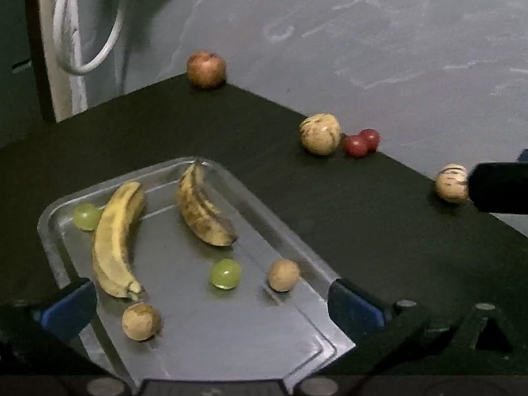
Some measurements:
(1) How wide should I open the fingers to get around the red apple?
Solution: 64 mm
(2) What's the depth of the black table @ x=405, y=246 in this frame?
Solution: 350 mm
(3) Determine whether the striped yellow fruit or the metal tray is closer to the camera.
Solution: the metal tray
